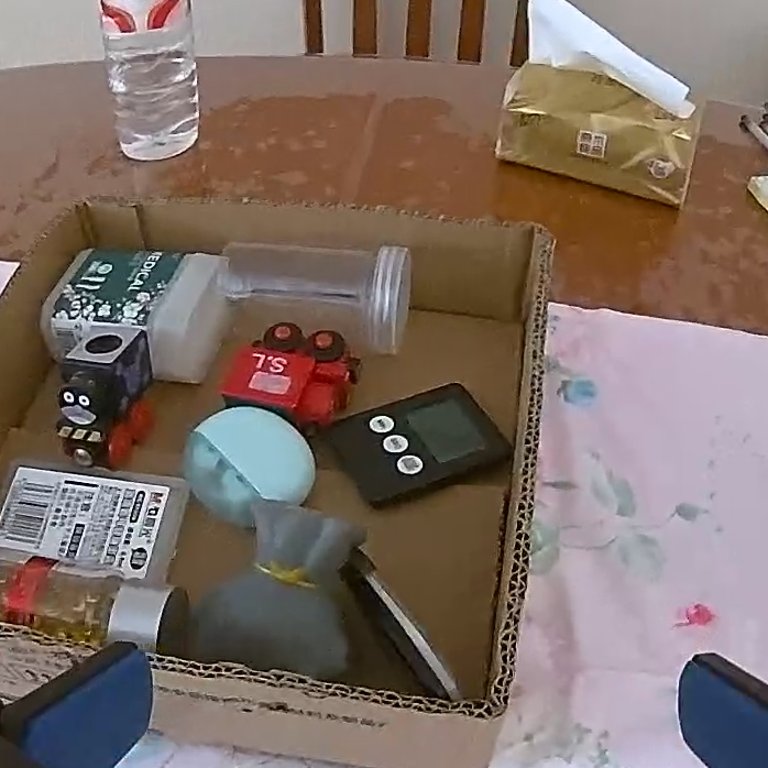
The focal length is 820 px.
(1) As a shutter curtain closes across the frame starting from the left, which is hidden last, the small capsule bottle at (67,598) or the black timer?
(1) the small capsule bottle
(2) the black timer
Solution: (2) the black timer
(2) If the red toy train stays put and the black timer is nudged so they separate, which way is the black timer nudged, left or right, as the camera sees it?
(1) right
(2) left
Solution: (1) right
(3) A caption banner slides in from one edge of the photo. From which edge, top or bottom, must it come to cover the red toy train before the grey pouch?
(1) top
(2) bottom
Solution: (1) top
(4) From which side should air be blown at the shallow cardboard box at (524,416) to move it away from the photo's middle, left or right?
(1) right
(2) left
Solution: (2) left
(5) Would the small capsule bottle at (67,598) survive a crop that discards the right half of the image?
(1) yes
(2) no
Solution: (1) yes
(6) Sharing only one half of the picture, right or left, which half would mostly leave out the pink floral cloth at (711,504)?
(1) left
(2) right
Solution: (1) left
